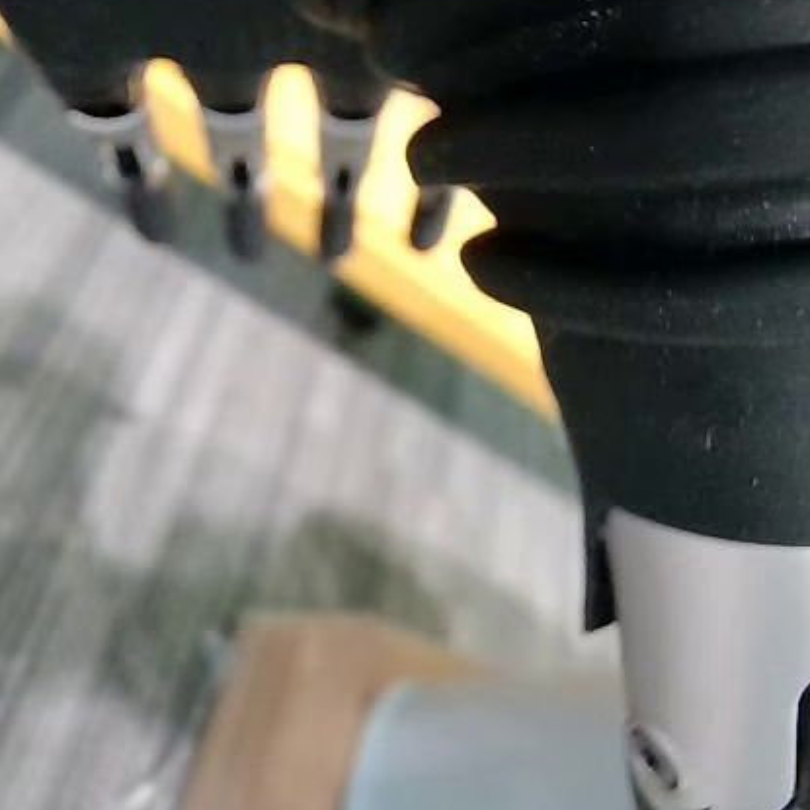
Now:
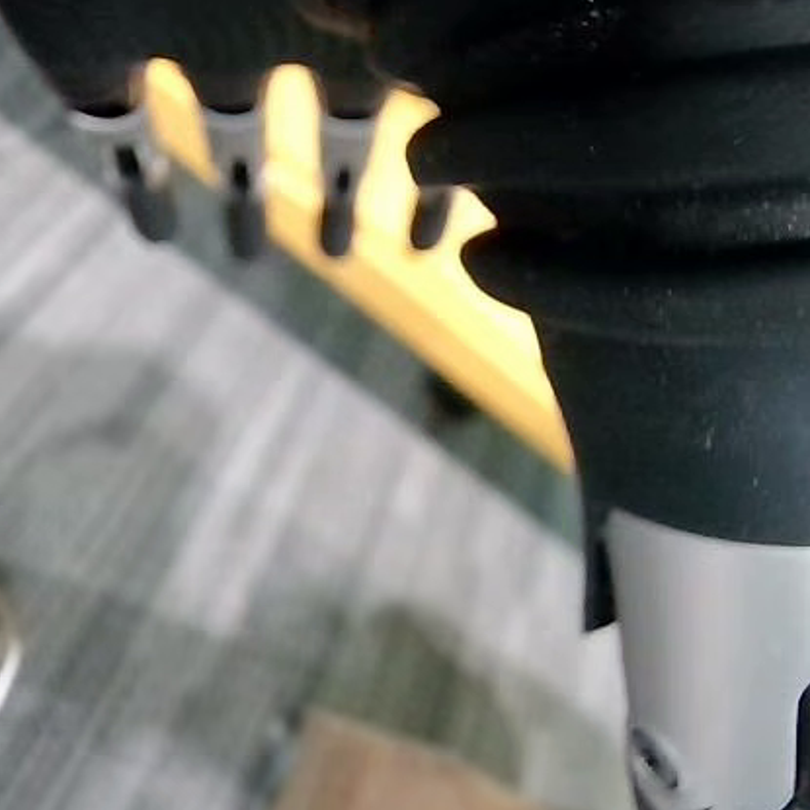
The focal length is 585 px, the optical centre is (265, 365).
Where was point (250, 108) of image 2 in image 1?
on the gripper
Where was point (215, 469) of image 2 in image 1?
[122, 398]
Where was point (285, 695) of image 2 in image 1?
[218, 604]
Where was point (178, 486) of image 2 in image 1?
[85, 418]
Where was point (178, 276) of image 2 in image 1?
[59, 206]
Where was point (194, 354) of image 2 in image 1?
[86, 286]
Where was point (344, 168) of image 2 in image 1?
on the gripper
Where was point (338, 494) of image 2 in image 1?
[252, 412]
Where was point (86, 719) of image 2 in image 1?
[12, 653]
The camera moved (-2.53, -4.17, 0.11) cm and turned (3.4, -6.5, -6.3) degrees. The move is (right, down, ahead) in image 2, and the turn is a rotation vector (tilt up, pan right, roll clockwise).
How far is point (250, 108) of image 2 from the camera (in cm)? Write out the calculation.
Match in image 1: it moves with the camera, so can't triangulate
Estimated depth: about 11.9 cm
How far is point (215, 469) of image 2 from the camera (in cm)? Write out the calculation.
Match in image 1: (122, 398)
Lens distortion: small
With the camera's turn undone = (122, 398) rotated by (-3.4, 6.5, 6.3) degrees = (186, 420)
Parallax in y = 420 - 469 = -49 px
Pixels from centre = 420 - 365 = 55 px
Depth = (focal length * move down - pixels from centre * move ahead) / parallax = (585 * (-4.17) - 55 * 0.11) / (-49) = (-2439.45 - 6.05) / (-49) = -2445.5 / (-49) = 49.9 cm
